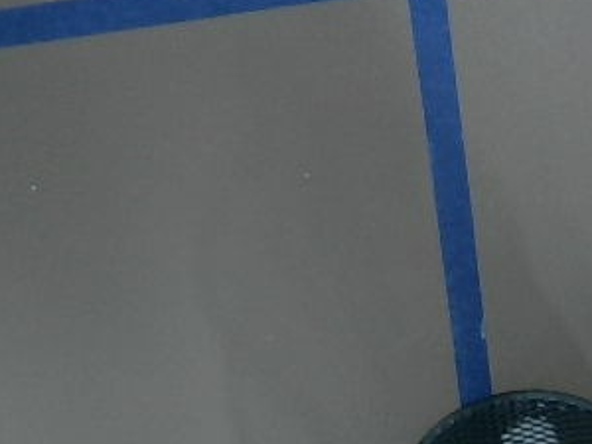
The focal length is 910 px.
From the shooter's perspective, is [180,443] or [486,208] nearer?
[486,208]

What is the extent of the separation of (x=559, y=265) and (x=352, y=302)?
0.06 meters

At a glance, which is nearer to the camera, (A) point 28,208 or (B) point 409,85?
(B) point 409,85

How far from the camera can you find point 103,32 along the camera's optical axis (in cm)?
25.7

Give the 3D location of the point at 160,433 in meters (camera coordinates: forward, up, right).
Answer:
(0.286, -0.065, -0.041)

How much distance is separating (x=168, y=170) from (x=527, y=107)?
10.2cm

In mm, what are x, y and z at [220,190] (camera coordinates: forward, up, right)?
(263, 9, -21)

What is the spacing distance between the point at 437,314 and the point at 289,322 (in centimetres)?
4.4

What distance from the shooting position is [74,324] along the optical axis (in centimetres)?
28.0

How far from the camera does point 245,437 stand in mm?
282

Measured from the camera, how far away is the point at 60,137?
266 mm

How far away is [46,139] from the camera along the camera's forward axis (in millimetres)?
267

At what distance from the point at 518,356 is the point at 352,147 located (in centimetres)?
7.9

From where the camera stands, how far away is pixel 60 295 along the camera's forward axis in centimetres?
27.8

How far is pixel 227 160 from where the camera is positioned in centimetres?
26.1

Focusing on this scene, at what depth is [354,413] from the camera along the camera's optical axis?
27.5 centimetres

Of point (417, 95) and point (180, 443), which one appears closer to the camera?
point (417, 95)

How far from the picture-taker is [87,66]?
0.853 feet

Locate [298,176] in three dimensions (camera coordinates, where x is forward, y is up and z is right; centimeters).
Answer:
(25.9, 1.3, 0.1)

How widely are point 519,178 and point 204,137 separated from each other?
0.292 ft

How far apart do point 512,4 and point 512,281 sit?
77 millimetres
